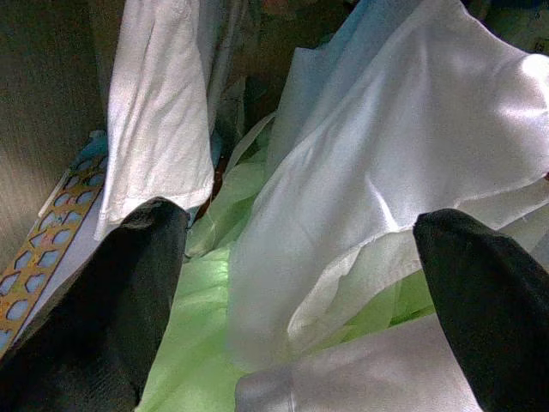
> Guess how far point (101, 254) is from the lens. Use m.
Around 0.067 m.
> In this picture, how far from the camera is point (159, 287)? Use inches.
Maybe 3.1 in.
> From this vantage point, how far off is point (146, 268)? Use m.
Roughly 0.069 m from the viewpoint.
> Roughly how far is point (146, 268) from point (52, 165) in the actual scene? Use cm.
Roughly 62.5 cm in a straight line.
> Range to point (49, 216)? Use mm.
It's roughly 552 mm from the lens.
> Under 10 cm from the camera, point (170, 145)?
no
